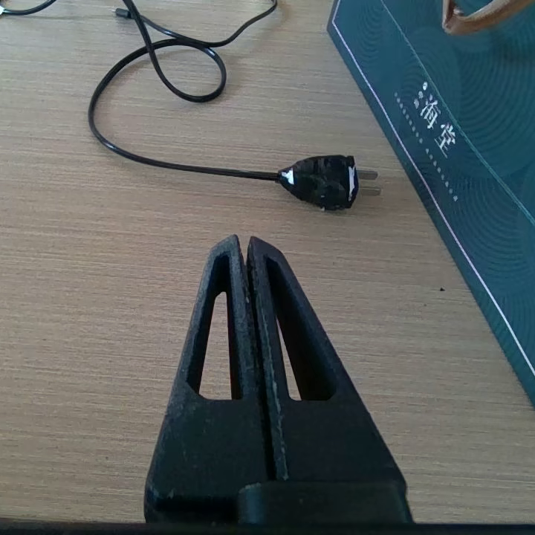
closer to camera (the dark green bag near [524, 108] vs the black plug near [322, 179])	the dark green bag
